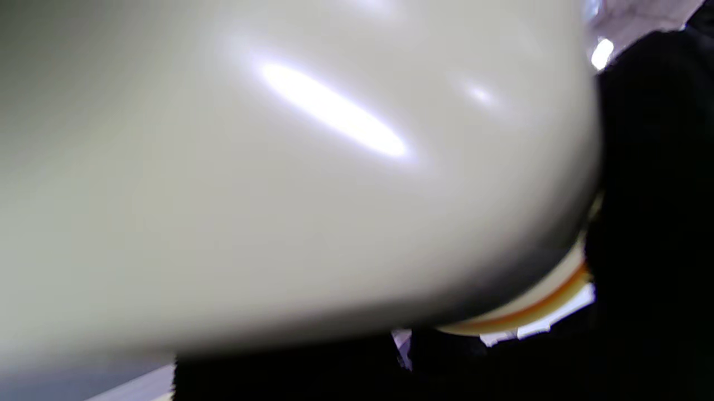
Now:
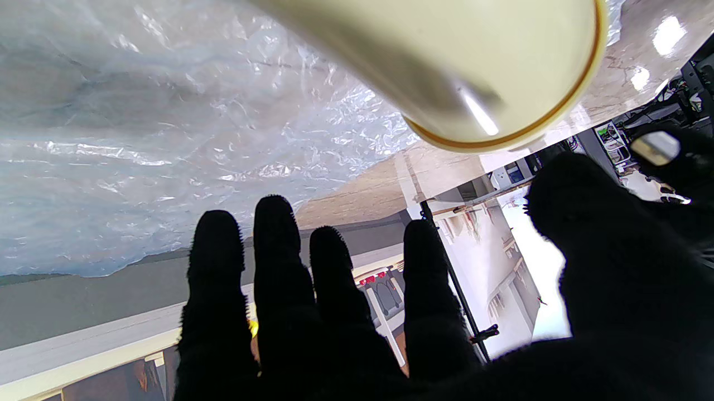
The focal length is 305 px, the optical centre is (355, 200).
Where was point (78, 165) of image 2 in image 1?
out of view
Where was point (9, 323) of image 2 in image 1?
out of view
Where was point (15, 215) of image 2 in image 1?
out of view
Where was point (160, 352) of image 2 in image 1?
out of view
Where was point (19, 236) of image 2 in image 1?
out of view
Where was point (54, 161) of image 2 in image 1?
out of view
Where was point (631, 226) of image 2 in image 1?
on the gripper
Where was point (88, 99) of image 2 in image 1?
out of view
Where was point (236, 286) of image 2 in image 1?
on the gripper
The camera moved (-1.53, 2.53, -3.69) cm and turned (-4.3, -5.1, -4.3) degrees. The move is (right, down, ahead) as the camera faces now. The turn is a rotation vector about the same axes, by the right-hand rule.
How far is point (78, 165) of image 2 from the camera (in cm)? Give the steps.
Same point in image 1: out of view, so can't triangulate
Depth ≈ 19.3 cm
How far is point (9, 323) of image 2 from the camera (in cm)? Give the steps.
Same point in image 1: out of view, so can't triangulate
Depth ≈ 30.5 cm
